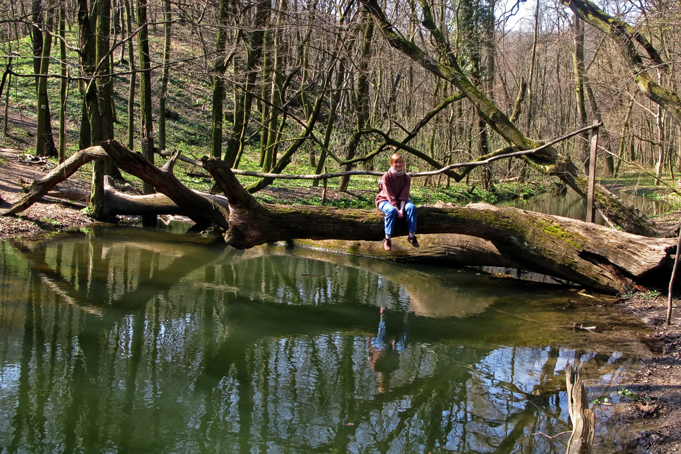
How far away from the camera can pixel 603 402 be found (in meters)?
4.89

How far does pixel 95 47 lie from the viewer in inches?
496

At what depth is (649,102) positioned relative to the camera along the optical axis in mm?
22062

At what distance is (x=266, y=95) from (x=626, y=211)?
11978 mm

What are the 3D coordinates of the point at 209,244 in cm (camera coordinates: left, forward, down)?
(288, 1196, 40)

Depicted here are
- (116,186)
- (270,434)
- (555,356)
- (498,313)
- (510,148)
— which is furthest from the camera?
(116,186)

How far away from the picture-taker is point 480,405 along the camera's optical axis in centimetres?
487

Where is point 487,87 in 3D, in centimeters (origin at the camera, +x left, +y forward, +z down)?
(-651, 2400, -617)

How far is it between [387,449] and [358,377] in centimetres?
129

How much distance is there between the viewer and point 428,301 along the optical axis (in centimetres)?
844

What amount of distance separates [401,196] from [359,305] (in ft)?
6.03

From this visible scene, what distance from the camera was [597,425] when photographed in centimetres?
446

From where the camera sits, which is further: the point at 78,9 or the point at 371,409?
the point at 78,9

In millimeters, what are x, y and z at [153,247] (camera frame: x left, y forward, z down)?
(3861, 11211, 423)

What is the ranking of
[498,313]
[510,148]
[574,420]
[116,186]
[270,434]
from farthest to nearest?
[116,186] > [510,148] > [498,313] > [270,434] > [574,420]

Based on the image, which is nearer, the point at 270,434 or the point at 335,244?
the point at 270,434

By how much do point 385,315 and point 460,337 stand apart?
120 cm

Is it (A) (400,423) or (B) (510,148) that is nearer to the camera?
(A) (400,423)

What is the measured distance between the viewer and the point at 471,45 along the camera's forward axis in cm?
2247

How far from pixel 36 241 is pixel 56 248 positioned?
76 cm

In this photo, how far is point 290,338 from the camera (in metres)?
6.44

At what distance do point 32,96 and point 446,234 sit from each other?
77.8 feet

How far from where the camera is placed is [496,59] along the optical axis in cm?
2670
